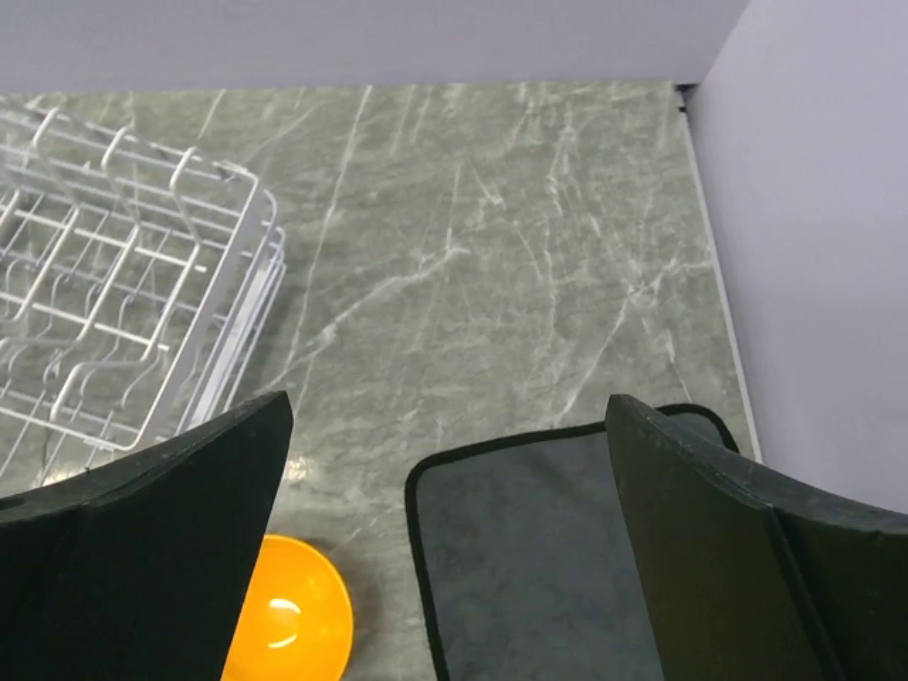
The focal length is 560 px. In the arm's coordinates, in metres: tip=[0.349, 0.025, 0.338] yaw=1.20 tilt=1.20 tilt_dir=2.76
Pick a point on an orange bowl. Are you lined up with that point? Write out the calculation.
Orange bowl: at (294, 627)
Going straight down, the gripper lands at: (448, 485)
Offset right in the image ≈ -0.114 m
Offset up in the image ≈ -0.106 m
Image right, in the arm's axes = (cos(yaw), sin(yaw)) = (cos(1.20), sin(1.20)) = (0.362, 0.932)
Image up, in the arm's axes = (-sin(yaw), cos(yaw)) = (-0.932, 0.362)
Move = offset right × image right + offset up × image up = -0.114 × (0.362, 0.932) + (-0.106) × (-0.932, 0.362) = (0.058, -0.145) m
Target = tip + move = (0.349, 0.025) + (0.058, -0.145) = (0.407, -0.120) m
Distance to move = √(0.058² + (-0.145)²) = 0.156 m
Lined up (within 0.02 m)? 0.156 ≥ 0.02, so no
